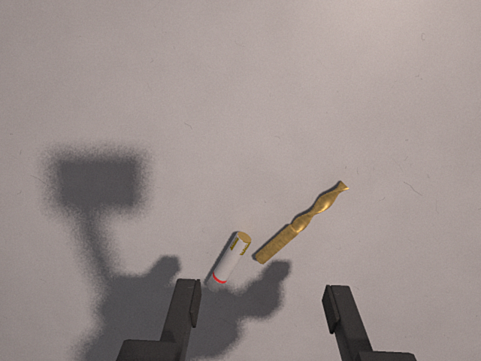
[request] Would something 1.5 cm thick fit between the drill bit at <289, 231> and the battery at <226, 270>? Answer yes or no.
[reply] No
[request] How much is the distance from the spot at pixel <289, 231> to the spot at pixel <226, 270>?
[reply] Around 4.6 cm
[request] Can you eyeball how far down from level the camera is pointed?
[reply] Around 69°
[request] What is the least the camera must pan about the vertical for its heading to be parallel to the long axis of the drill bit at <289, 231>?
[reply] Around 38°
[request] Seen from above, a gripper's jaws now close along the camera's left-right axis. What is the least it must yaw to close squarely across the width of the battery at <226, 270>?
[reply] Around 24°
